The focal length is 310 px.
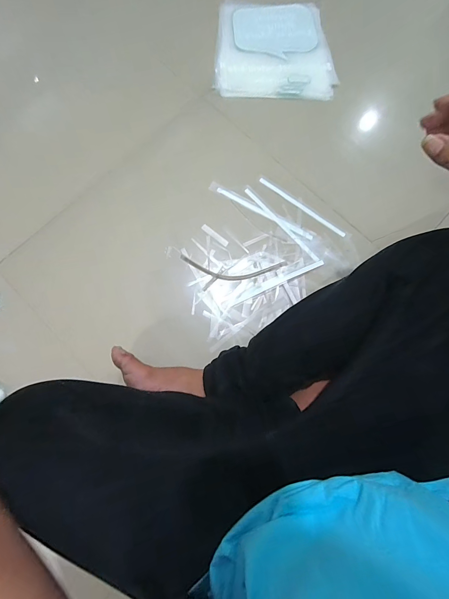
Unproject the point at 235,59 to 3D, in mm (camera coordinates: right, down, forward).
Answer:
(25, -570, 718)

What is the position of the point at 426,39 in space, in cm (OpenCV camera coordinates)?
(63.0, -81.4, 95.4)

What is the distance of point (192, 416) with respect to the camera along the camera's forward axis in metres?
0.463

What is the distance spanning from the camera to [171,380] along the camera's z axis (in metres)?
0.518

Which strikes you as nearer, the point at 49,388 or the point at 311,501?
the point at 311,501

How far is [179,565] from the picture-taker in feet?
1.204

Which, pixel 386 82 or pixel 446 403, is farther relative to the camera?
pixel 386 82

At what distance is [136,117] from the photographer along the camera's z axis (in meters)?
0.684

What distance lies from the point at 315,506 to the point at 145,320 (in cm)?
42.1

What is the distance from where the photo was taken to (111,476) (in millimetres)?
395

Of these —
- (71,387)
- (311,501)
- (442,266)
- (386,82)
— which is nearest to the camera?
(311,501)

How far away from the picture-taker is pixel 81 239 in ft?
2.134

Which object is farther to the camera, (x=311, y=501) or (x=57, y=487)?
(x=57, y=487)

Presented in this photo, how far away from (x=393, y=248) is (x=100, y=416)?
1.456 ft

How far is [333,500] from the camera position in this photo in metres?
0.320

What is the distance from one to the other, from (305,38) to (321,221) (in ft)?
1.478

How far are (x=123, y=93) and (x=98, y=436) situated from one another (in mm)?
713

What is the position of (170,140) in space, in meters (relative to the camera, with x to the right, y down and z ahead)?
(-0.121, -0.357, 0.679)

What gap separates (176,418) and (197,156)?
552 mm

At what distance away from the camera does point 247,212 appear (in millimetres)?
664

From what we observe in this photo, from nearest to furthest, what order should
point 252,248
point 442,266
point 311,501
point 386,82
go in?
point 311,501 < point 442,266 < point 252,248 < point 386,82

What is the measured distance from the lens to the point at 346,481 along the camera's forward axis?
0.330 meters

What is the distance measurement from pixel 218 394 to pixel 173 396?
0.242 feet
